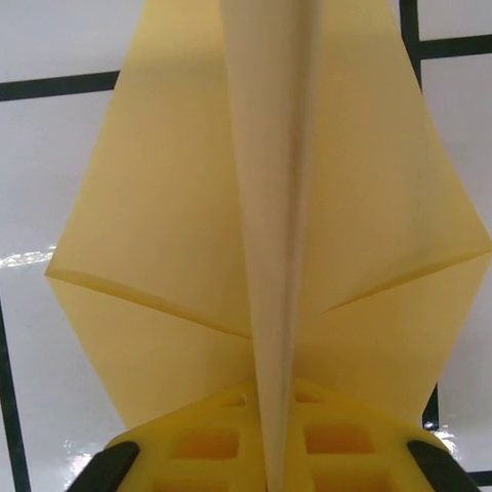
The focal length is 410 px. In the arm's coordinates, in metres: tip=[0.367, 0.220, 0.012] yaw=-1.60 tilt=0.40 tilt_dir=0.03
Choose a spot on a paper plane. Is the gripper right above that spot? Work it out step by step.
Paper plane: at (273, 205)
Spot straight below the gripper: (271, 399)
Gap right in the image: about 0.002 m
Gap up in the image: about 0.044 m
Image right, in the arm's axes = (cos(yaw), sin(yaw)) = (cos(-1.60), sin(-1.60)) = (-0.029, -1.000)
Image up, in the arm's axes = (-sin(yaw), cos(yaw)) = (1.000, -0.029)
Move = gap right * image right + gap up * image up = 0.002 * (-0.029, -1.000) + 0.044 * (1.000, -0.029) = (0.044, -0.003) m
Target = tip + move = (0.367, 0.220) + (0.044, -0.003) = (0.411, 0.217) m
Length of the move = sqrt(0.044^2 + (-0.003)^2) = 0.044 m
Lined up (within 0.02 m)? 0.044 >= 0.02, so no
